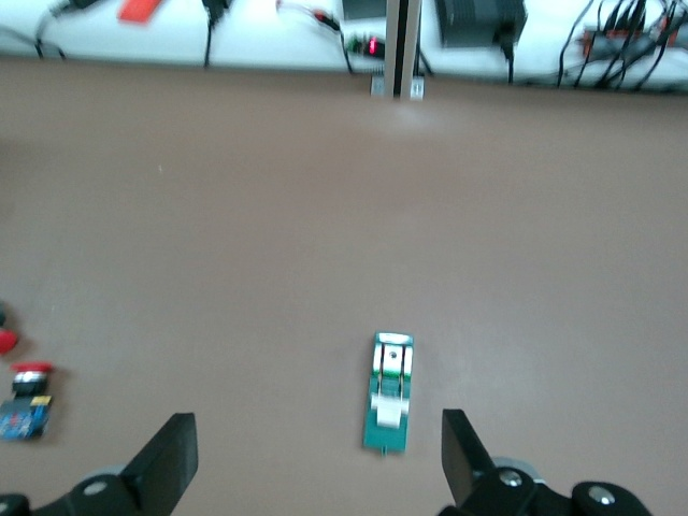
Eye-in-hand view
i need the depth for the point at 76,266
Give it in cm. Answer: about 52.8 cm
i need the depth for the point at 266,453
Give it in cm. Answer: about 43.6 cm
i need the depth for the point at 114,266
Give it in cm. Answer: about 52.6 cm
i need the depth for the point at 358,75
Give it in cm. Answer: about 62.6 cm
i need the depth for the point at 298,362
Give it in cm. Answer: about 47.0 cm
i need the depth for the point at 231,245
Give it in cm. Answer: about 53.0 cm
